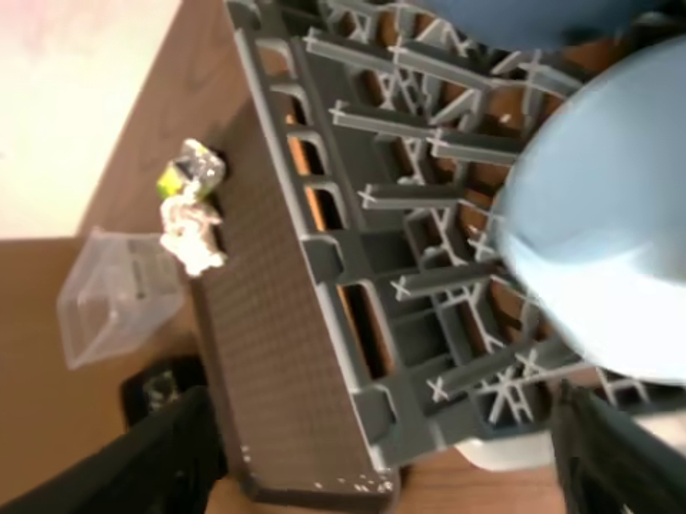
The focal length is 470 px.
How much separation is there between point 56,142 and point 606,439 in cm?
93.9

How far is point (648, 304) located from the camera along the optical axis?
0.461 ft

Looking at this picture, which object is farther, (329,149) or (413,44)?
(329,149)

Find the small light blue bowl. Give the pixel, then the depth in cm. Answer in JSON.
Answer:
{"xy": [672, 214], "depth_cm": 13.1}

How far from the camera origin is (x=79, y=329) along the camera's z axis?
0.844 metres

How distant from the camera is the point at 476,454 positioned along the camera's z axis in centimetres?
28.6

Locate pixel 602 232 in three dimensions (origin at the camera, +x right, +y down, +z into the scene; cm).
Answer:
(8.7, -0.8, 15.0)

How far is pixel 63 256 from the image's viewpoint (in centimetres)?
113.5

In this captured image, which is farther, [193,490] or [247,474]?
[247,474]

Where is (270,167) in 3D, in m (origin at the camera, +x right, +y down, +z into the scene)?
(-0.073, -0.092, 0.481)

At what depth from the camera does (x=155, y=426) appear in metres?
0.078

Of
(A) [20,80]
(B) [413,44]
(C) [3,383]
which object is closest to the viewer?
(B) [413,44]

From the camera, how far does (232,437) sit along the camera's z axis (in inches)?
23.62

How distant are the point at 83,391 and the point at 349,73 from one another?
100.8 cm

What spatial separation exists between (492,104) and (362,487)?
0.338m

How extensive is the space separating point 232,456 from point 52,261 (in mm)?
775

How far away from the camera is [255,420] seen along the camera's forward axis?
1.807 feet

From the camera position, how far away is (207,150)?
0.539 metres
